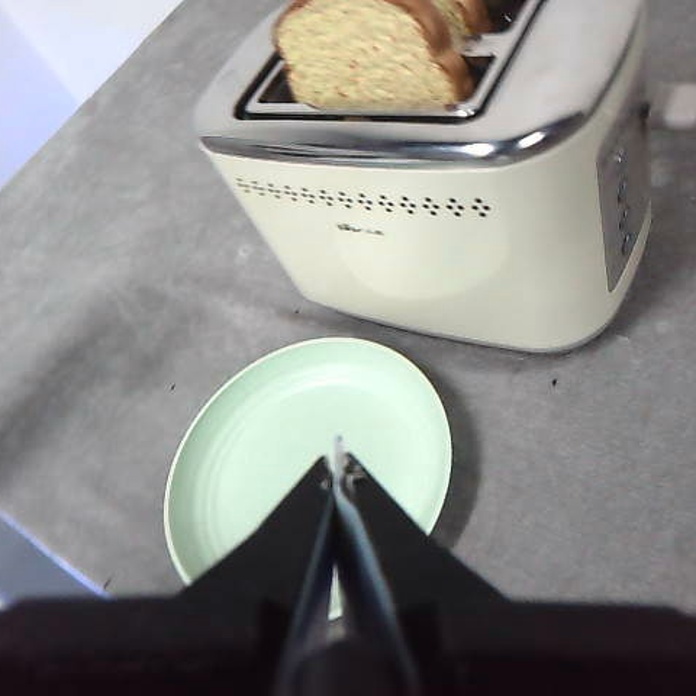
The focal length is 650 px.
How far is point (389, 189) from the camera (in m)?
0.337
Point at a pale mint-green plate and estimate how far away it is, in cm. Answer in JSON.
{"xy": [279, 413], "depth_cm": 47.7}
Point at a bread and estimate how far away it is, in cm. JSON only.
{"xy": [357, 54], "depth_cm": 34.2}
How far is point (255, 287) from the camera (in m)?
0.572
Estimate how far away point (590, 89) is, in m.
0.289
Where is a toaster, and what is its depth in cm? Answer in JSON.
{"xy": [486, 218], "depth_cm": 32.5}
